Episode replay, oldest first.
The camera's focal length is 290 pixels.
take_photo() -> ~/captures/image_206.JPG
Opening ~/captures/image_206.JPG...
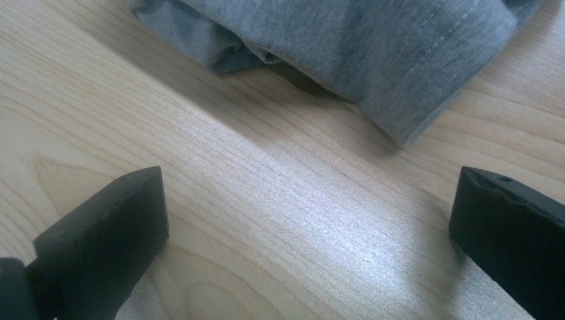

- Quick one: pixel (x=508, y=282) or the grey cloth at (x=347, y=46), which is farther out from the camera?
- the grey cloth at (x=347, y=46)
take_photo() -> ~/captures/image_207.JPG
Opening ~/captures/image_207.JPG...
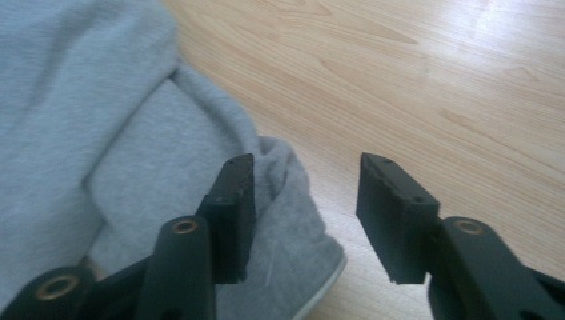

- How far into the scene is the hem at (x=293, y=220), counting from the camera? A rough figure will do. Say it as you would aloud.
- one hundred thirty-eight millimetres
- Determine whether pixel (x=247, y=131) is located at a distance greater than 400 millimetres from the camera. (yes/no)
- no
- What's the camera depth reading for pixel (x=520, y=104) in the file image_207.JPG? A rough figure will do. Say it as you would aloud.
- one hundred ninety-two millimetres
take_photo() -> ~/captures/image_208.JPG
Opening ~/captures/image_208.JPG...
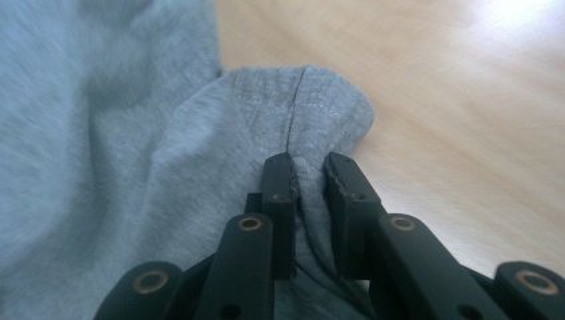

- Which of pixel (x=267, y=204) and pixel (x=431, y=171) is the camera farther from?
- pixel (x=431, y=171)
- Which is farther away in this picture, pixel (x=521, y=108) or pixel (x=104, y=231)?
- pixel (x=521, y=108)
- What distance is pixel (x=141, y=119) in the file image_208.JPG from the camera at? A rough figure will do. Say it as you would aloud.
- one hundred twenty-three millimetres
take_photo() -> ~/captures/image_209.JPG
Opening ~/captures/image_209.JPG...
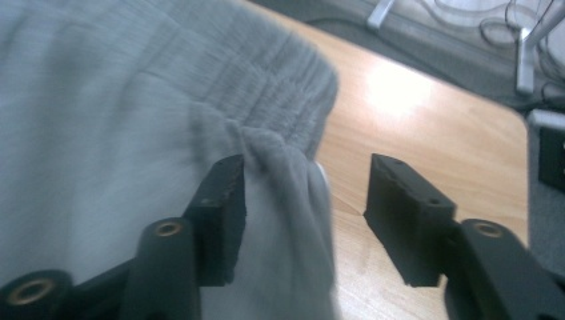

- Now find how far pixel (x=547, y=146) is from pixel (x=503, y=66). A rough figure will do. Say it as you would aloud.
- four hundred forty-four millimetres
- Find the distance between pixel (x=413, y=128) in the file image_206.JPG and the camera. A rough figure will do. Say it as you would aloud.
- ninety-one millimetres
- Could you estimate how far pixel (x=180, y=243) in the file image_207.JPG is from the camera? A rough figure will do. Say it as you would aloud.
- sixty-five millimetres
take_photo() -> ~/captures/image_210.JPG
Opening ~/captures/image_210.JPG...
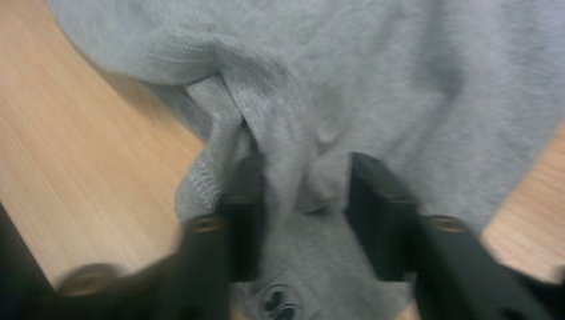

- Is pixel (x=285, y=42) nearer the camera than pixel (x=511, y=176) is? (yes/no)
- no
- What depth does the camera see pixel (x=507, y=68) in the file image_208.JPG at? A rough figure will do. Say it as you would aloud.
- one hundred forty-four millimetres
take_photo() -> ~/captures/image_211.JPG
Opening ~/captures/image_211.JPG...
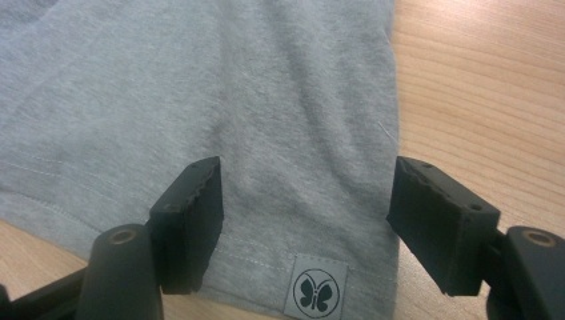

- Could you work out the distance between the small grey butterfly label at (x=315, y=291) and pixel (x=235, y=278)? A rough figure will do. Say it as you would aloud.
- thirty-one millimetres
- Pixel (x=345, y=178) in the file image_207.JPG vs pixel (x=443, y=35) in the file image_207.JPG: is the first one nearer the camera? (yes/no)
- yes
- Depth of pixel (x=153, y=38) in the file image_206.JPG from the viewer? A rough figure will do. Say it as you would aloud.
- one hundred thirty-six millimetres
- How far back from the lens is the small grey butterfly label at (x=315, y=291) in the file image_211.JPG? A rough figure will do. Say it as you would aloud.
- ninety-one millimetres
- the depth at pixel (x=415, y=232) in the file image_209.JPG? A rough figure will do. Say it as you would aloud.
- seventy-four millimetres
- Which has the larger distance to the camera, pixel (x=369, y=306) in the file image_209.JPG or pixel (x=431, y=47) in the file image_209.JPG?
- pixel (x=431, y=47) in the file image_209.JPG
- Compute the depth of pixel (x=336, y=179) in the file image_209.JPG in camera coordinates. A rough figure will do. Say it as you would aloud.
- two hundred seventy-four millimetres
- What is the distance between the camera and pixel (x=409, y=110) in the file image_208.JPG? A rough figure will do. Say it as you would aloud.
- one hundred thirty-seven millimetres
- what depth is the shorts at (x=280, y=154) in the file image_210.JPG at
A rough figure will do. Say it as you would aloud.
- one hundred twelve millimetres
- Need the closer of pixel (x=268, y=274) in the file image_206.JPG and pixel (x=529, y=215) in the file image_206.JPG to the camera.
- pixel (x=529, y=215) in the file image_206.JPG
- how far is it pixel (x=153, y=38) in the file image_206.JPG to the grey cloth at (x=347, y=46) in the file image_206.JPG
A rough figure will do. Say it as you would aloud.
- ninety-two millimetres
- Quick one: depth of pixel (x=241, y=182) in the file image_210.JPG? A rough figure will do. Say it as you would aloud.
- eighty-four millimetres
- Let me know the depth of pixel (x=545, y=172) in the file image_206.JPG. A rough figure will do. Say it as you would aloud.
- one hundred six millimetres
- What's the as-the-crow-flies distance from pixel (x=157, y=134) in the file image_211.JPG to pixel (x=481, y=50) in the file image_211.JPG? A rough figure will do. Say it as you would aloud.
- one hundred seventy-one millimetres
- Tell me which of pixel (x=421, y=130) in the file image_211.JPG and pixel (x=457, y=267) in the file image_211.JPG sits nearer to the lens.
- pixel (x=457, y=267) in the file image_211.JPG
